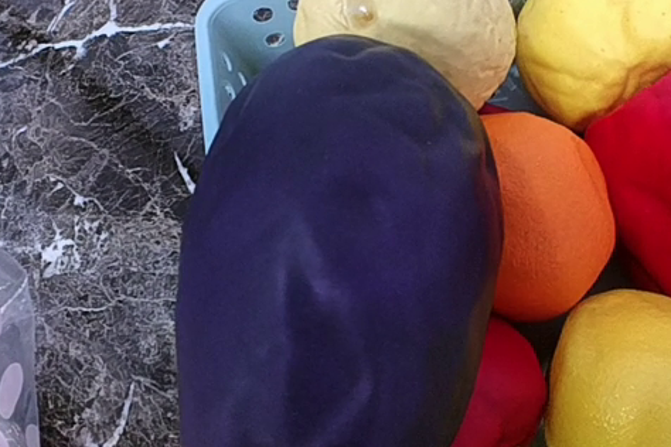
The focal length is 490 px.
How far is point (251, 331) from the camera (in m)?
0.072
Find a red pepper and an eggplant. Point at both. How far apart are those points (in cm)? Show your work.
Red pepper: pixel (504, 412), depth ≈ 12.5 cm
Eggplant: pixel (344, 224), depth ≈ 7.4 cm
Gap in the image plane ≈ 7.2 cm
Depth gap = 12.5 - 7.4 = 5.1 cm
Total distance = sqrt(gap in the image plane^2 + depth gap^2) = sqrt(7.2^2 + 5.1^2) = 8.8 cm
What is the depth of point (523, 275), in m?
0.136
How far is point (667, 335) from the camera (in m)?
0.119
